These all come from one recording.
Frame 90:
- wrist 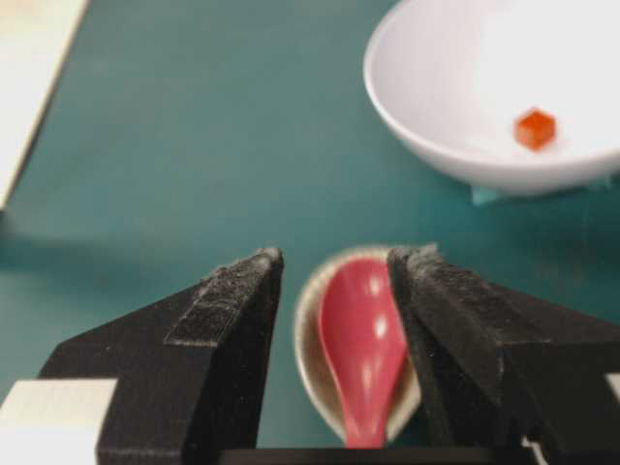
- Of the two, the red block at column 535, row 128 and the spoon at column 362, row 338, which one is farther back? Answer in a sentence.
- The red block is more distant.
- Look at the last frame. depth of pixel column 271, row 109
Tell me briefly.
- Looks like 40.9 centimeters.
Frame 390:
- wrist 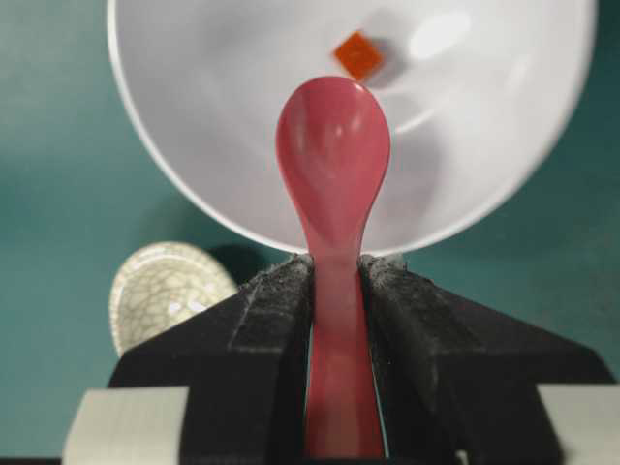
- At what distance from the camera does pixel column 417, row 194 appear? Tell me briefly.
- 22.3 centimeters, roughly.
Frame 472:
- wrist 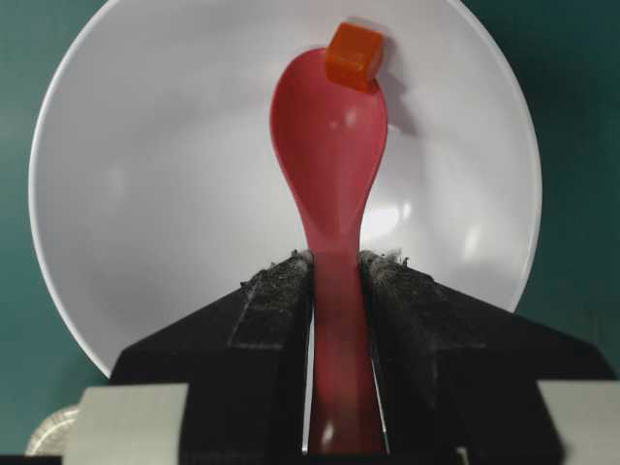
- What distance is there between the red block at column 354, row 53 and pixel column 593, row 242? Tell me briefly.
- Around 12.3 centimeters.
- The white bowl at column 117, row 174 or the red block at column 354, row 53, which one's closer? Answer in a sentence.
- The red block is closest.
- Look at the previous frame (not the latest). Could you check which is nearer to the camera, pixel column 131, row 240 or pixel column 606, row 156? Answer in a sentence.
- Pixel column 606, row 156 is closer.
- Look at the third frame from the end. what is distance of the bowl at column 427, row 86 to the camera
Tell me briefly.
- 33.4 centimeters or so.
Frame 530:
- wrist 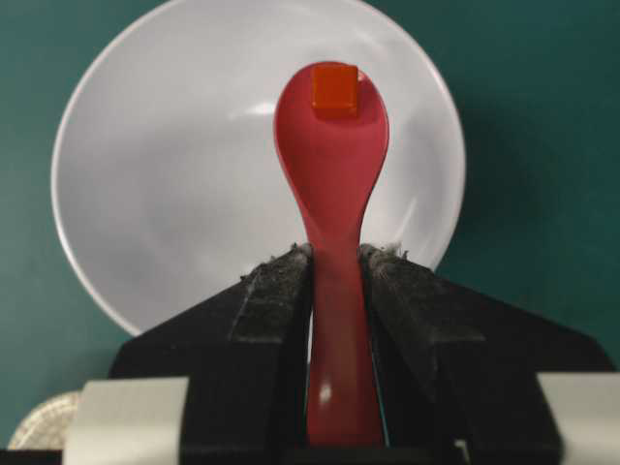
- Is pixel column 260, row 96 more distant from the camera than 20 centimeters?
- yes
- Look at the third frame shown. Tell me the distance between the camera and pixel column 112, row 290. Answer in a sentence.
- Pixel column 112, row 290 sits about 21.8 centimeters away.
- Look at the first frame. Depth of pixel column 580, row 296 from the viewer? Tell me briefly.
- 27.5 centimeters.
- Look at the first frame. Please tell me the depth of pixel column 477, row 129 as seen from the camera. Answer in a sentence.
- It's 33.5 centimeters away.
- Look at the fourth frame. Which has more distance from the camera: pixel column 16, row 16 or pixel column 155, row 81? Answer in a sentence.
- Pixel column 16, row 16 is deeper.
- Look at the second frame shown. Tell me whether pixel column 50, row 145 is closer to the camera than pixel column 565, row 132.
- no
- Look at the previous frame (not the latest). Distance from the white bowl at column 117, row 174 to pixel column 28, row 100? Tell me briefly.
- ~7.7 centimeters
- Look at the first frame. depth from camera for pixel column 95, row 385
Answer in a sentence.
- Its depth is about 8.3 centimeters.
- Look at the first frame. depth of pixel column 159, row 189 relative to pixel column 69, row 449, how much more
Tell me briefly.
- About 31.4 centimeters.
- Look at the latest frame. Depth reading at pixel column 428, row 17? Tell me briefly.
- Roughly 31.7 centimeters from the viewpoint.
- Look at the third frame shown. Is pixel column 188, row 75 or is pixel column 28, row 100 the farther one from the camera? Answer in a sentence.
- Pixel column 28, row 100 is the farther one.
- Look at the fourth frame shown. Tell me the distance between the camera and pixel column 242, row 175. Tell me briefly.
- Roughly 29.2 centimeters from the viewpoint.
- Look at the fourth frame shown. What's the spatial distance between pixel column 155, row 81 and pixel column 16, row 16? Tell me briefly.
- Around 12.1 centimeters.
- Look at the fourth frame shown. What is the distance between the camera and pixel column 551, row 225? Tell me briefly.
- About 28.9 centimeters from the camera.
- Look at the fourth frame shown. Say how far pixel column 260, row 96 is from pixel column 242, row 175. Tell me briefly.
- About 3.8 centimeters apart.
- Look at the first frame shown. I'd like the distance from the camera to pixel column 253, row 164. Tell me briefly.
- 38.1 centimeters or so.
